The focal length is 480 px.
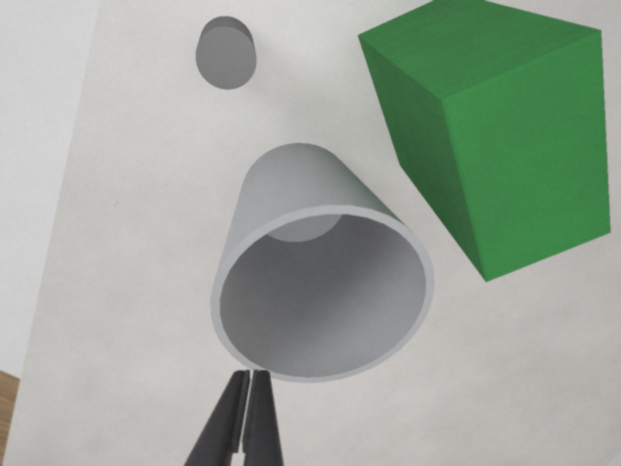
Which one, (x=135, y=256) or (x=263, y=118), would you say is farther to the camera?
(x=135, y=256)

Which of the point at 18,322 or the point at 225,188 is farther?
the point at 18,322

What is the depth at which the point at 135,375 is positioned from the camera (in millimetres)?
272

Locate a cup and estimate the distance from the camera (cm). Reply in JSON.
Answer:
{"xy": [316, 271], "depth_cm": 21.9}

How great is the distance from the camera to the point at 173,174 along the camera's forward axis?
212 millimetres

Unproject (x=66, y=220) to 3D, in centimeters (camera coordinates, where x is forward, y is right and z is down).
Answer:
(21.7, -11.1, -0.5)

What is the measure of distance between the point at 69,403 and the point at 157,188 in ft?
0.495

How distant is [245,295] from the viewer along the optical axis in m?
0.187

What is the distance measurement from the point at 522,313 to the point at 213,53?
23.3 centimetres

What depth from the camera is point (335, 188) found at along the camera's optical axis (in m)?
0.155

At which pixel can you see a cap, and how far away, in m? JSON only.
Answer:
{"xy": [226, 53], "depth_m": 0.165}

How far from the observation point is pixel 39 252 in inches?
8.84

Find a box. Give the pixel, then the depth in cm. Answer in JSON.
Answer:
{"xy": [497, 125], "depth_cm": 12.1}

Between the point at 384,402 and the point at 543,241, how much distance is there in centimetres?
20.7

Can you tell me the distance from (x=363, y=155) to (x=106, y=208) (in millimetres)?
119

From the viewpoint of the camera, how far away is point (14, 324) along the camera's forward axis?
0.800 feet

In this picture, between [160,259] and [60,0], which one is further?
[160,259]

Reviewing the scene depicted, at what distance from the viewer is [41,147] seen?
199mm

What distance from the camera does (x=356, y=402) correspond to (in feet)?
1.026

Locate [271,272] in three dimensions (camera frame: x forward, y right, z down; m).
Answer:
(0.212, -0.017, 0.017)
